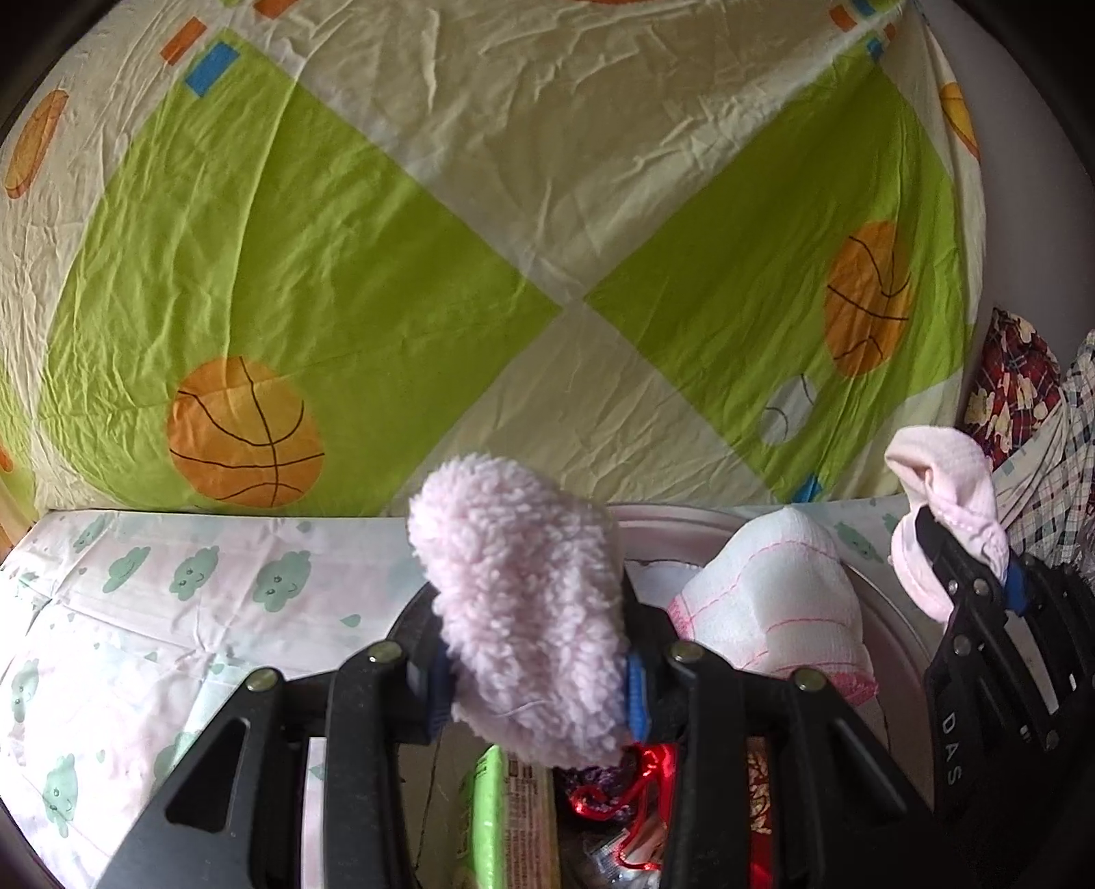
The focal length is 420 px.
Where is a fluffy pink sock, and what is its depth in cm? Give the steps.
Pixel: (522, 563)
Opposite edges: (438, 615), (621, 606)
Apparent size = √((621 - 438)² + (615 - 606)²) = 183 px
True size ≈ 4.0 cm
Distance = focal length × true size / apparent size = 420 × 4.0 / 183 = 9.2 cm
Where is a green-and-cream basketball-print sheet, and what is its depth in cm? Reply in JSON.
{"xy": [313, 251], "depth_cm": 20.2}
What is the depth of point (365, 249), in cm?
20.9
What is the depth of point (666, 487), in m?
0.360
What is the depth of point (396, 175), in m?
0.189
